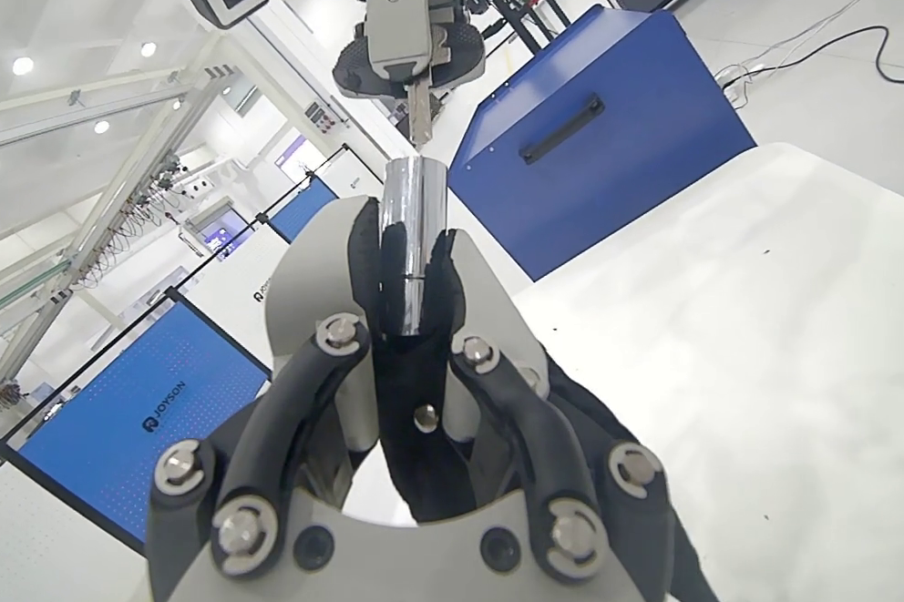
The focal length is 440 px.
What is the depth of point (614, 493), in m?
0.07
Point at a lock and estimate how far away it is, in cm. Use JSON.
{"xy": [411, 229], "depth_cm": 12.3}
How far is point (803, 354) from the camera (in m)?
0.33
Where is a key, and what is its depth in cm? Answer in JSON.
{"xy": [418, 119], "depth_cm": 15.5}
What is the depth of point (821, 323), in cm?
33.4
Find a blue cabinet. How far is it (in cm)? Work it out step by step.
Pixel: (601, 119)
Edge pixels: (473, 209), (701, 59)
Span in the image = √((701 - 473)² + (209 - 59)²) = 273 px
Physical span ≈ 39.7 cm
Depth = focal length · physical span / span in the image = 440 · 39.7 / 273 = 64.0 cm
